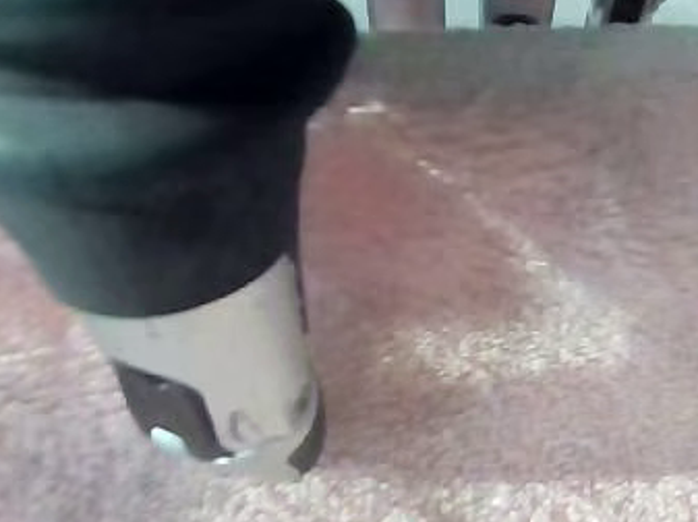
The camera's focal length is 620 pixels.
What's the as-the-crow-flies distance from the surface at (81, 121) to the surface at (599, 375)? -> 11.1 cm.
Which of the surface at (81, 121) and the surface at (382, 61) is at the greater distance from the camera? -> The surface at (382, 61).
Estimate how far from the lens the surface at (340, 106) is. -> 11.9 cm.
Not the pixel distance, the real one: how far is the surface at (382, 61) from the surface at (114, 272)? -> 6.7 cm.
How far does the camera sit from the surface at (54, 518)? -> 12.4 cm.
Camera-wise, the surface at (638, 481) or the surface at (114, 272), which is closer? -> The surface at (114, 272).
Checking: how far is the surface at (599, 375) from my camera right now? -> 12.8 cm.
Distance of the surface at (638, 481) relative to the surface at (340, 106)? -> 9.5 cm.
